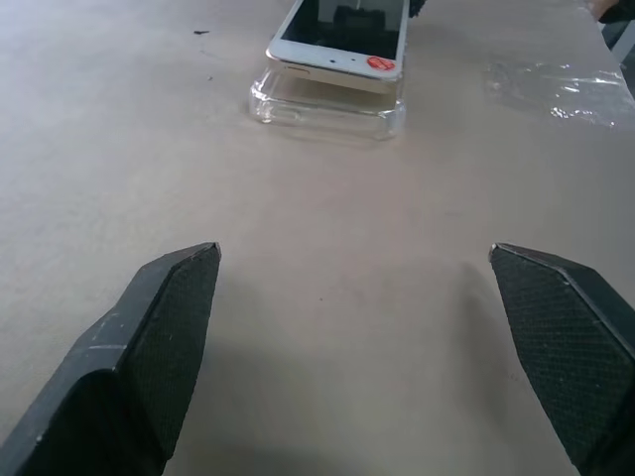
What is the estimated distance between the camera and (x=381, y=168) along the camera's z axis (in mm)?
137

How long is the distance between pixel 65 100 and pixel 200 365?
0.124m

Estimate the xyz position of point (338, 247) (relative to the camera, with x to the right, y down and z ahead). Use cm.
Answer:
(0.6, 0.2, 11.3)

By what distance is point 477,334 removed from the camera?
3.84 inches

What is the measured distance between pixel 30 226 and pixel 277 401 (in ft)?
0.281

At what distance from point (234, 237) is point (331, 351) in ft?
0.141

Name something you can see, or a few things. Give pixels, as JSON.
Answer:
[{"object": "clear plastic phone case", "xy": [327, 104]}, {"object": "crinkled clear plastic bag", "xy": [562, 84]}]

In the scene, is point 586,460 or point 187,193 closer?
point 586,460

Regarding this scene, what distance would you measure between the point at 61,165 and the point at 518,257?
0.448 ft

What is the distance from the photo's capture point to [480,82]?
177 millimetres

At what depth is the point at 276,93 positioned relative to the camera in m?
0.156

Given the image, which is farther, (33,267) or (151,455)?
(33,267)

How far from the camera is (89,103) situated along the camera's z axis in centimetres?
14.7

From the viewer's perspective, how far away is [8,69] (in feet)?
0.519

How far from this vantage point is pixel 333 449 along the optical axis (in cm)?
7.9

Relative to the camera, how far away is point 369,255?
0.112 meters

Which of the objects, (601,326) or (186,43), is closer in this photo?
(601,326)

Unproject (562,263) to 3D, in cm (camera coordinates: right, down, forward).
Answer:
(4.8, 0.5, 7.7)
